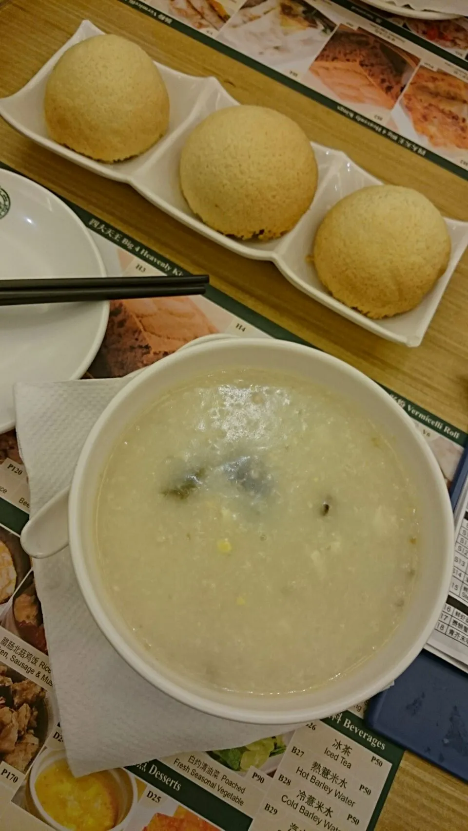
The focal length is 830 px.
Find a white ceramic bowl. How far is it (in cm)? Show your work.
Pixel: (378, 415)
Edges: (122, 391), (408, 660)
Size in the image = sqrt((408 - 122)**2 + (660 - 391)**2) = 393 px
True size ~ 15.0 cm
Distance from the camera = focal length * true size / size in the image = 830 * 15.0 / 393 = 31.7 cm
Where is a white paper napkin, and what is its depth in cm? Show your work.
Pixel: (71, 629)
Edges: (31, 386), (142, 759)
Size in the image = sqrt((142 - 31)**2 + (759 - 386)**2) = 389 px
True size ~ 16.6 cm
Distance from the camera = focal length * true size / size in the image = 830 * 16.6 / 389 = 35.4 cm
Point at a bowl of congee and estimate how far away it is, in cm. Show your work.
Pixel: (262, 531)
Edges: (125, 388), (398, 674)
Size in the image = sqrt((398 - 125)**2 + (674 - 388)**2) = 395 px
True size ~ 15.5 cm
Distance from the camera = focal length * true size / size in the image = 830 * 15.5 / 395 = 32.6 cm
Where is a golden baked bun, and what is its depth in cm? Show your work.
Pixel: (248, 171)
Edges: (186, 141), (310, 203)
Size in the image = sqrt((310 - 186)**2 + (203 - 141)**2) = 139 px
True size ~ 7.7 cm
Distance from the camera = focal length * true size / size in the image = 830 * 7.7 / 139 = 46.0 cm
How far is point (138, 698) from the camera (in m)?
0.348
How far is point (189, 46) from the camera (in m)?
0.537
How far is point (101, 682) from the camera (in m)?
0.350
